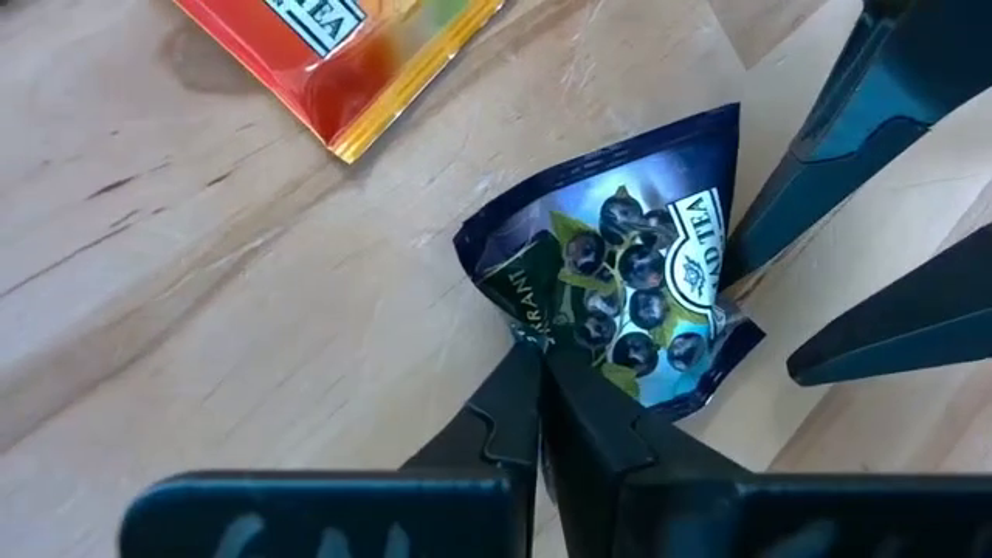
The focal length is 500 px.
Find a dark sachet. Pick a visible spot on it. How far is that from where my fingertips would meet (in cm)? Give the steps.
Where the fingertips would meet: at (546, 370), depth ≈ 11.0 cm
Dark sachet: at (591, 250), depth ≈ 10.0 cm
Ahead = object depth - fingertip depth = 10.0 - 11.0 = -1.0 cm
Right of the fingertips ≈ 0.8 cm
Down from the fingertips ≈ -2.6 cm
Total distance = √(ahead² + right² + down²) = √((-1.0)² + 0.8² + (-2.6)²) = 2.9 cm
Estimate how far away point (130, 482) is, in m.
0.082
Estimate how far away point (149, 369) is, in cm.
8.3
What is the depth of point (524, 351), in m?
0.100
